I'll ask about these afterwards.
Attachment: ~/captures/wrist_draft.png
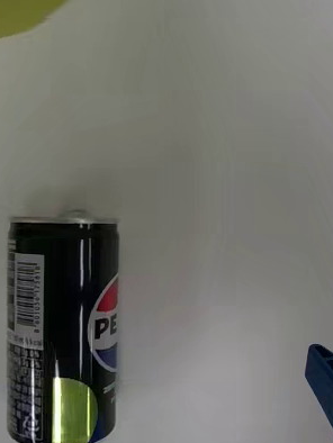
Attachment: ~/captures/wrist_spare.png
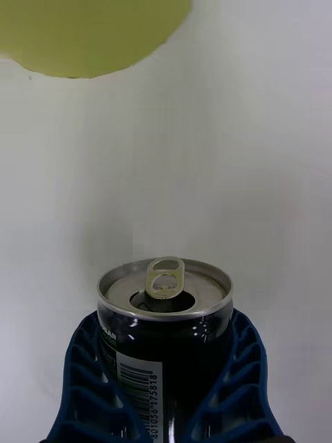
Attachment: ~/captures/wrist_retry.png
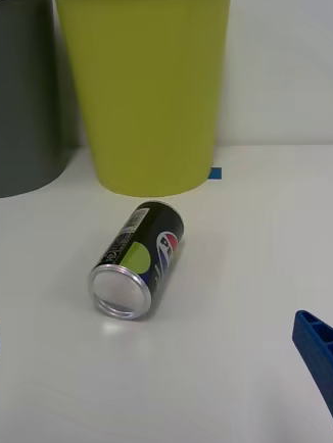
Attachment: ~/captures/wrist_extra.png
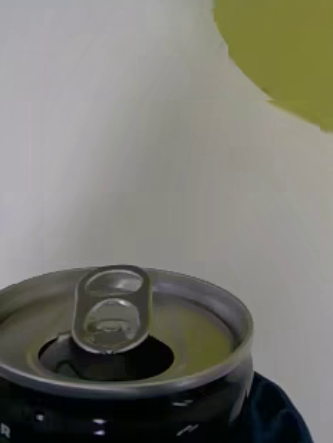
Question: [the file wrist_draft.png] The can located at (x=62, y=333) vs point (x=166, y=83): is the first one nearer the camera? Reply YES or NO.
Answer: YES

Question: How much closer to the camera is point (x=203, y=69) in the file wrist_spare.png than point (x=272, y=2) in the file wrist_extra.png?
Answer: 0.081m

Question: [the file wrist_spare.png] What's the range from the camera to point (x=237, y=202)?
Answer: 0.158m

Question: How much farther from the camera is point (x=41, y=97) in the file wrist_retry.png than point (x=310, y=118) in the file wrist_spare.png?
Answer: 0.333m

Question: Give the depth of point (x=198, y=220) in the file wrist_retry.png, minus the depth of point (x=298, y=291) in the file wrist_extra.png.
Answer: 0.175m

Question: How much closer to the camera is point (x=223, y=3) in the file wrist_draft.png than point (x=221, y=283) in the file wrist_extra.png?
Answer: 0.036m

